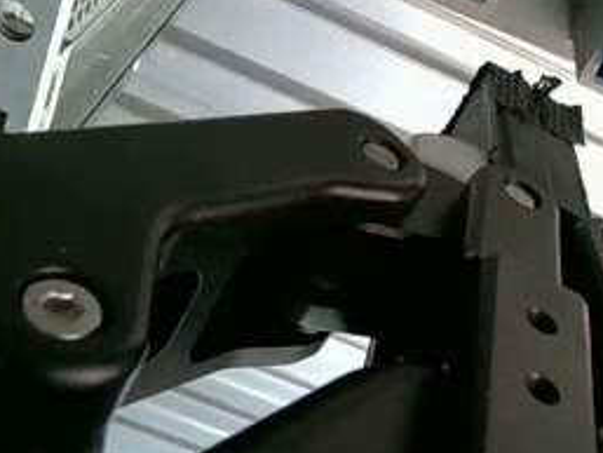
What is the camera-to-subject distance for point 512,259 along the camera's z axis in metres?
0.104

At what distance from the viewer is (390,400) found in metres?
0.085

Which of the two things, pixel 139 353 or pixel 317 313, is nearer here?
pixel 139 353

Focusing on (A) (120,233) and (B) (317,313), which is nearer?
(A) (120,233)

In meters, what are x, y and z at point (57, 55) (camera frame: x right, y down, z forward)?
(-0.053, -0.038, 0.215)

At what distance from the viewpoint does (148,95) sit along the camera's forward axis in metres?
0.414

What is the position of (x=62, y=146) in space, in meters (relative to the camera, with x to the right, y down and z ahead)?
(-0.022, -0.008, 0.093)

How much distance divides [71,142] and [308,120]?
3.1cm

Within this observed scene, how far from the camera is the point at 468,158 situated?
140 millimetres

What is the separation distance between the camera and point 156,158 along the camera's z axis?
97 millimetres

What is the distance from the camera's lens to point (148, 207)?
90 millimetres

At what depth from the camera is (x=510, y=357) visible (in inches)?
3.35

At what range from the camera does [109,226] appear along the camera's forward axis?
0.281 feet

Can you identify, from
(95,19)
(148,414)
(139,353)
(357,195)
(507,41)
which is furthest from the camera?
(148,414)

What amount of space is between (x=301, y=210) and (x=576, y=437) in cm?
3.9

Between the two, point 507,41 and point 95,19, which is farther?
point 507,41

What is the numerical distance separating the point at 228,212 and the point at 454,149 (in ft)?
0.181

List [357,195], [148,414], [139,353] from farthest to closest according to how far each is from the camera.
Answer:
[148,414], [357,195], [139,353]

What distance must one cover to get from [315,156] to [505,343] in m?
0.034

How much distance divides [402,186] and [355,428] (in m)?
0.038

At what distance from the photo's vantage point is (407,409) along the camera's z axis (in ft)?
0.280

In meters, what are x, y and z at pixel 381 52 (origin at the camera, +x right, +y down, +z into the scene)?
(0.033, -0.071, 0.380)

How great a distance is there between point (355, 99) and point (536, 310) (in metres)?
0.308
